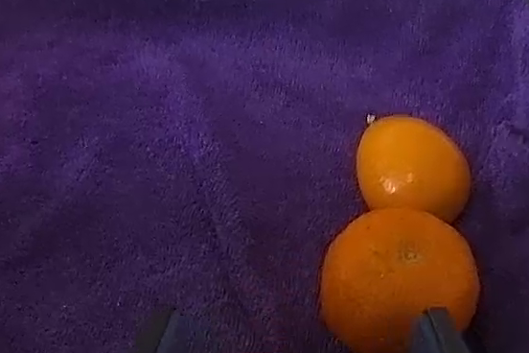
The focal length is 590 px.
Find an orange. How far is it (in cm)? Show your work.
Pixel: (396, 264)
Endpoints: (324, 319), (466, 243)
Span in pixels = sqrt((466 - 324)**2 + (319 - 243)**2) = 161 px
Real span ~ 3.9 cm
Depth = focal length * real span / span in pixels = 590 * 3.9 / 161 = 14.3 cm
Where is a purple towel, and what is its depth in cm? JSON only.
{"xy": [125, 134], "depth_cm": 20.2}
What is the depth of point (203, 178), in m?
0.19
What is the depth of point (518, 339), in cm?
13.6
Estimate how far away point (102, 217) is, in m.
0.17
